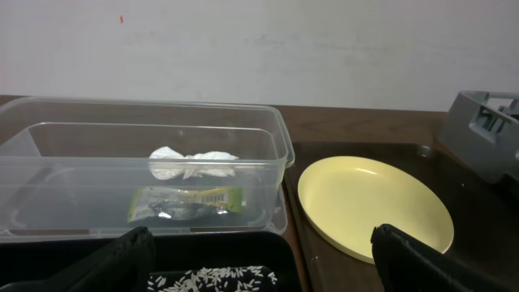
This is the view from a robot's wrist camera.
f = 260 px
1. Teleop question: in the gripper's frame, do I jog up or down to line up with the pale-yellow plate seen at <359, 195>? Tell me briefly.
The gripper should go down.
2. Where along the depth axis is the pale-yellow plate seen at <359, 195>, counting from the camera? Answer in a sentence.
The distance between the lens and the pale-yellow plate seen at <359, 195> is 36 cm.
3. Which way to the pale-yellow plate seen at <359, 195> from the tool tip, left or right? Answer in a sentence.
To reach the pale-yellow plate seen at <359, 195>, the hand has to go right.
